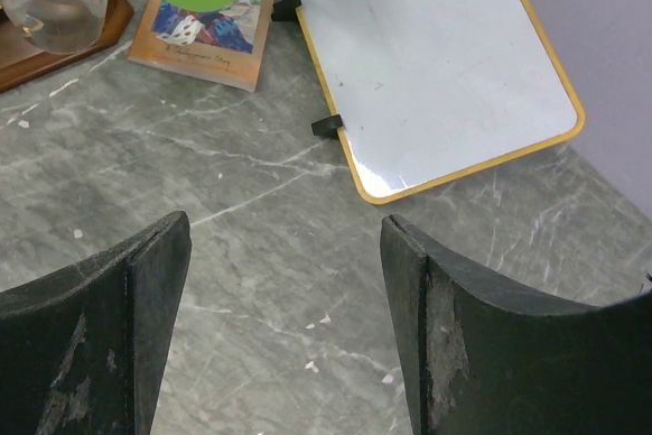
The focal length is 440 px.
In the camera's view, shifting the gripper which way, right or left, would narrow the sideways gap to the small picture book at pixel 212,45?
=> Left.
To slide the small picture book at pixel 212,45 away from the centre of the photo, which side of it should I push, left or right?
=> Right.
